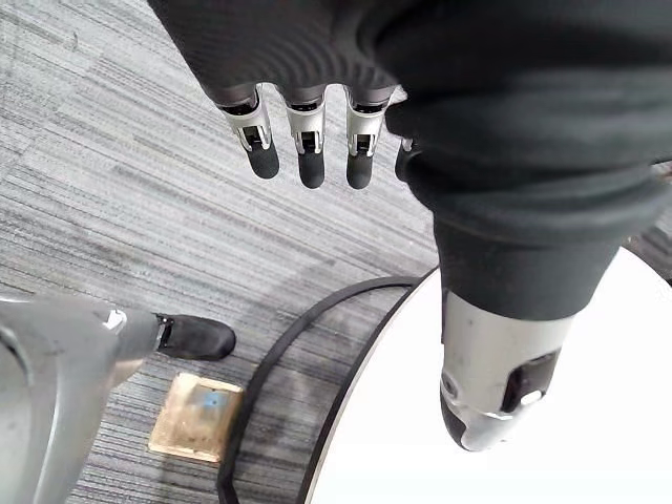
Operator: What's the depth of the point at (x=14, y=53) in this frame? Roughly is fine. Write numbers in words.
Robot: fifty-two centimetres
Operator: How far does the camera sit from the point at (x=71, y=81)? Roughly is fine. Write numbers in words.
Robot: fifty-four centimetres
Operator: what is distance of the point at (x=307, y=399) to the camera
Roughly is fine. Write numbers in words.
Robot: fifty-six centimetres
Operator: Measure how much further back the point at (x=321, y=190) is relative to the point at (x=11, y=380). Roughly is fine. Write numbers in words.
Robot: fifty-one centimetres
Operator: In this image, is the point at (x=463, y=179) over 4.3 centimetres away from the camera?
Robot: yes
Operator: distance from the point at (x=482, y=395) to the point at (x=14, y=53)? Roughly is fine. Write numbers in words.
Robot: eighty-three centimetres
Operator: How distant is the point at (x=463, y=179) from the point at (x=71, y=81)? Roughly is fine. Write numbers in words.
Robot: seventy-five centimetres
Operator: Compute the depth of the point at (x=482, y=395) in camera coordinates. Roughly is fine. Write numbers in words.
Robot: eight centimetres
